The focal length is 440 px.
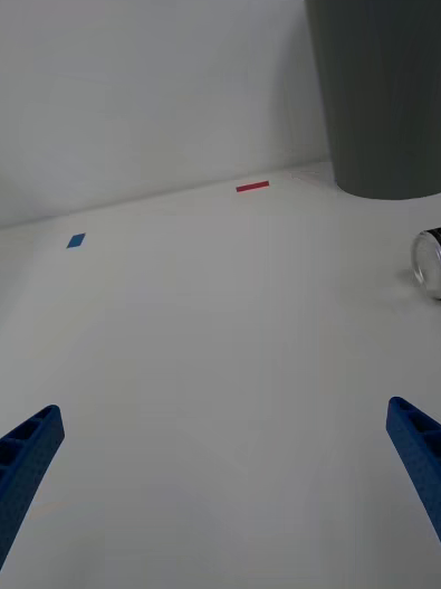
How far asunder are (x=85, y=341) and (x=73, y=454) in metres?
0.124

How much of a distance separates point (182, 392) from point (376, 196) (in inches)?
12.95

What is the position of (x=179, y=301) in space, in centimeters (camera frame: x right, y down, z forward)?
(-3.8, 0.6, 40.9)

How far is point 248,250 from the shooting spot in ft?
1.501

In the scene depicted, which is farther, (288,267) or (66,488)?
(288,267)

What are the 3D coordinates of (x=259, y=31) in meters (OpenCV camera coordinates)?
(0.048, -0.326, 0.536)

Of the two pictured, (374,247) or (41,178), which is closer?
(374,247)

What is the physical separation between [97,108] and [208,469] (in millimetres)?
507

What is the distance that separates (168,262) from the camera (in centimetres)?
47.6

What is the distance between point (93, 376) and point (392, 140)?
368mm

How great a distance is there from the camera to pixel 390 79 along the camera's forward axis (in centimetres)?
40.8

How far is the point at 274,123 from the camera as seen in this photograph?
0.597 m

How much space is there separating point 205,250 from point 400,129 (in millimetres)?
234

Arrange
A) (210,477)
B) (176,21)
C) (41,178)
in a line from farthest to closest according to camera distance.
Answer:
(41,178) > (176,21) > (210,477)

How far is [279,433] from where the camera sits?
26.0 cm

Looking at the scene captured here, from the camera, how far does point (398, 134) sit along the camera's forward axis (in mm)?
438

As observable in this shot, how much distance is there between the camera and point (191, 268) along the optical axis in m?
0.454

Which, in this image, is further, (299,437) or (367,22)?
(367,22)

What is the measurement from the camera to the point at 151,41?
1.773ft

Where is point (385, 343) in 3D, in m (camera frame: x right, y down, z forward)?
(0.117, 0.035, 0.307)

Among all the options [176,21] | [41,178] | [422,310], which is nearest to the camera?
[422,310]

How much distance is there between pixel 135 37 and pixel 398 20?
31.7 cm

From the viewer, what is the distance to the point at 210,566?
203 millimetres
